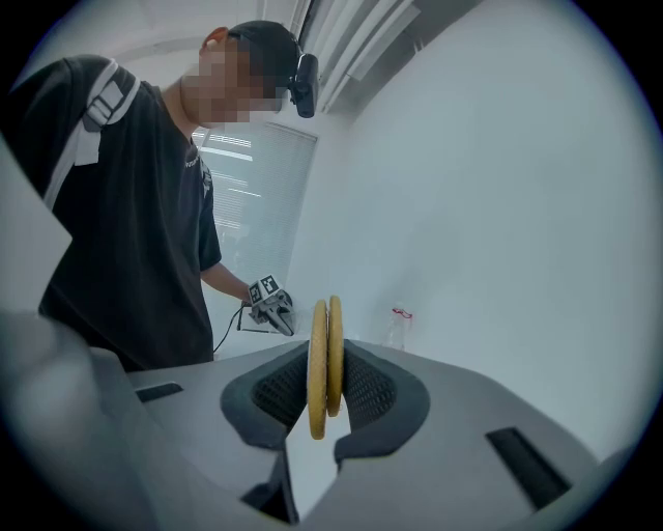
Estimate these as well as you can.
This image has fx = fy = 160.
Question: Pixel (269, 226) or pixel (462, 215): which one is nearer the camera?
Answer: pixel (462, 215)

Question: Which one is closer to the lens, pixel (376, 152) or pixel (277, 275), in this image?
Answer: pixel (376, 152)

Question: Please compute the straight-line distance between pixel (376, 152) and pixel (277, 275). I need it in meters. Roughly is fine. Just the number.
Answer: 1.3

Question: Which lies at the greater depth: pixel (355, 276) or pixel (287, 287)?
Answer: pixel (287, 287)

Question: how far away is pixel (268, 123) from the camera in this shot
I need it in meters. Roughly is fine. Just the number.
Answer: 1.2

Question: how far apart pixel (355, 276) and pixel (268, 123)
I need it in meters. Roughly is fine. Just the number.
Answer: 1.7

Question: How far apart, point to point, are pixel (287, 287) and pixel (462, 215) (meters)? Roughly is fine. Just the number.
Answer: 1.4

